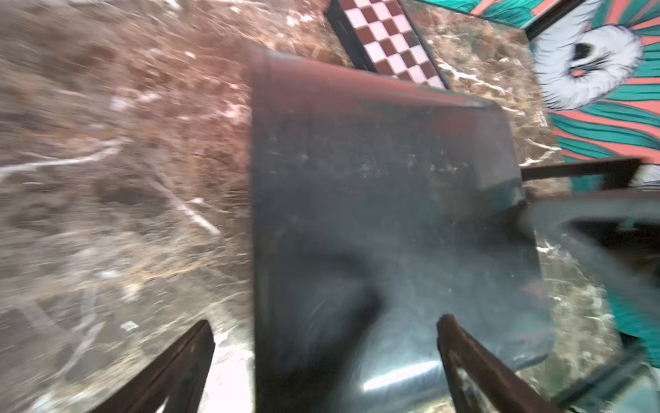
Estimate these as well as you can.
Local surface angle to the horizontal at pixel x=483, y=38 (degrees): 0 degrees
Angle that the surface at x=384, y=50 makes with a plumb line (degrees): 90 degrees
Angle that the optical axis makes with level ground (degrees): 66 degrees
